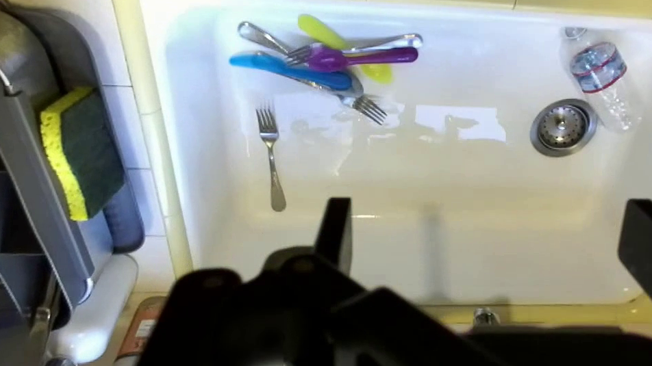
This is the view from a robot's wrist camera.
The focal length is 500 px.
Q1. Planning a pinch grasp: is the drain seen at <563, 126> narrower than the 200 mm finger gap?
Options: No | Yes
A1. Yes

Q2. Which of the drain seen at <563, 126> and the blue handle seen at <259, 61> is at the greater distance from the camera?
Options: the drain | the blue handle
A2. the drain

